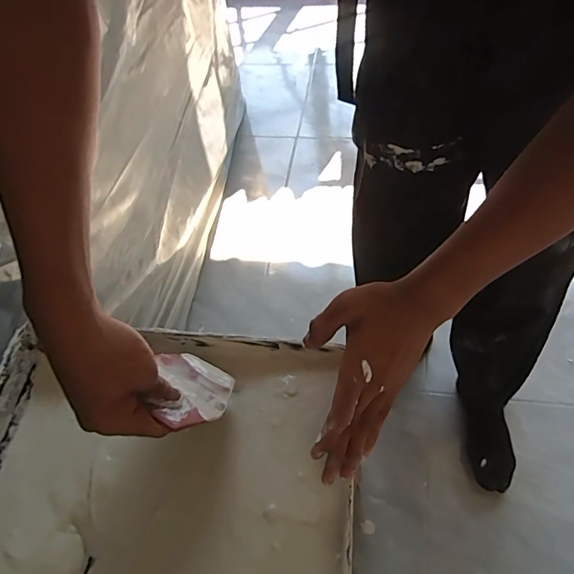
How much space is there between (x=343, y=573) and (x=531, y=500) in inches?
23.07

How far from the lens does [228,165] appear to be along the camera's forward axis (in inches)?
50.33

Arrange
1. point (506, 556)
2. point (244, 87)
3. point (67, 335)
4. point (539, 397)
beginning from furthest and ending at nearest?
point (244, 87) > point (539, 397) > point (506, 556) > point (67, 335)

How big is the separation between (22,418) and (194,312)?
2.039ft

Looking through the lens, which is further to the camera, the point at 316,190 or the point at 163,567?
the point at 316,190

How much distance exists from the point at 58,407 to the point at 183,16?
0.87 metres

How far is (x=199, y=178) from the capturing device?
41.35 inches

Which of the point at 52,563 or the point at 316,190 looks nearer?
the point at 52,563

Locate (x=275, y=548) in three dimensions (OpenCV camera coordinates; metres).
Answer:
(-0.009, 0.223, 0.374)

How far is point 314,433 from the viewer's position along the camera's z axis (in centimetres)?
42.6

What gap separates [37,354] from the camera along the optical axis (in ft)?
1.64

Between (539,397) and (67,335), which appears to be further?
(539,397)

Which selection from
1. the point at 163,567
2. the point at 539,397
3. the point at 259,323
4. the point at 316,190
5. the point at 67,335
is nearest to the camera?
the point at 67,335

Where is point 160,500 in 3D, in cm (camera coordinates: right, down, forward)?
(-11.6, 19.8, 41.5)

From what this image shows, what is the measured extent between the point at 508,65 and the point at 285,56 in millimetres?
1423

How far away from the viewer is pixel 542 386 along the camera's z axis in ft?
2.85

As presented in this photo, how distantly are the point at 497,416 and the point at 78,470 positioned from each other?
2.293 ft

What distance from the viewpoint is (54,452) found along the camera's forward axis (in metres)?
0.46

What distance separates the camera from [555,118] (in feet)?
0.99

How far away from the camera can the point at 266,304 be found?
108.9 cm

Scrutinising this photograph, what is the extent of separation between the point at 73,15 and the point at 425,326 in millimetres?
332

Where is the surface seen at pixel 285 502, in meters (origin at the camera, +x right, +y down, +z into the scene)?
(0.000, 0.193, 0.394)

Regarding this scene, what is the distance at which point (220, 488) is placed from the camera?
0.41 metres
